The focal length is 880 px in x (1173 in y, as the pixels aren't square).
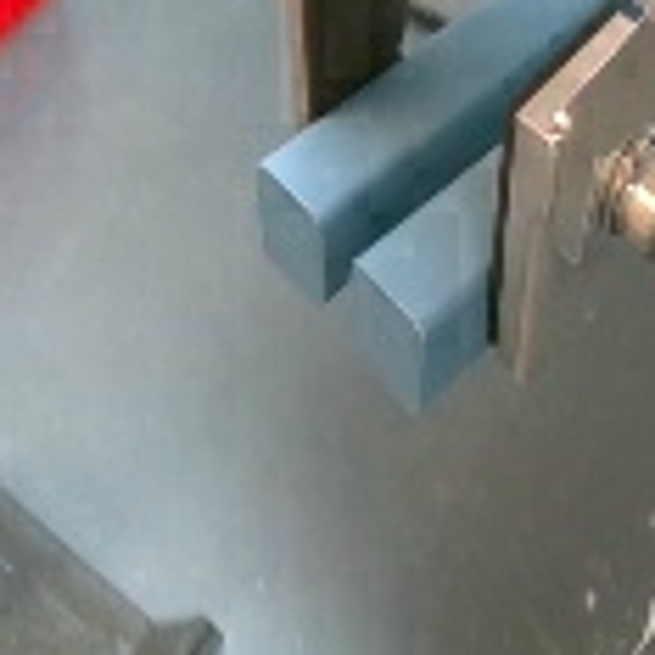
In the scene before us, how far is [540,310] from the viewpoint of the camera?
121mm

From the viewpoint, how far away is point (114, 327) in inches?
11.37

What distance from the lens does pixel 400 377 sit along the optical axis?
127 millimetres

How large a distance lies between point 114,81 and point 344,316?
131 millimetres

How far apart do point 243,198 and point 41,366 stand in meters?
0.080

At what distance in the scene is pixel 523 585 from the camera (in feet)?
0.758

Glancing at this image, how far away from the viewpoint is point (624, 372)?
0.262 m

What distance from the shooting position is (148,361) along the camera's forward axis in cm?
28.0

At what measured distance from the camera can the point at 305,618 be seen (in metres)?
0.232

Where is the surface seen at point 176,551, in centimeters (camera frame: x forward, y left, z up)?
(24.6, 4.2, -4.7)

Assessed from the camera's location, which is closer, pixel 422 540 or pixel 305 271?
pixel 305 271

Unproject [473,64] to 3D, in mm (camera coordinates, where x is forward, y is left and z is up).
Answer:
(149, -25, 33)

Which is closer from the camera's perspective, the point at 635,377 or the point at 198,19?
the point at 635,377

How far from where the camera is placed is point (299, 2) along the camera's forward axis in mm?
133

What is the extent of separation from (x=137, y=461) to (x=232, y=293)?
5.4cm

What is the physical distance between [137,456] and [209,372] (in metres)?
0.030

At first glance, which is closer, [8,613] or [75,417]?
[8,613]

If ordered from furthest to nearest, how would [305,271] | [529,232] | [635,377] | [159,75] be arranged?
[159,75]
[635,377]
[305,271]
[529,232]

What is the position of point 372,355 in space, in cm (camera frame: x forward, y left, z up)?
(13.1, -0.7, -0.3)

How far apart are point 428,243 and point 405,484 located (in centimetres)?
13.0

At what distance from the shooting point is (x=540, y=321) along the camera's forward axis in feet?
0.403

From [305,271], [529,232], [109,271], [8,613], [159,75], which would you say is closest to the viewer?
[529,232]

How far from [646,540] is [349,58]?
145 millimetres
